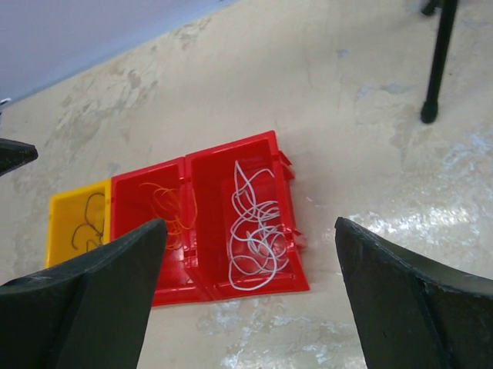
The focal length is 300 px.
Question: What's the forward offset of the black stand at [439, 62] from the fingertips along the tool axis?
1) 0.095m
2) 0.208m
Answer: 2

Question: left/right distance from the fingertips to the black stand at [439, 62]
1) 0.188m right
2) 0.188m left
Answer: 1

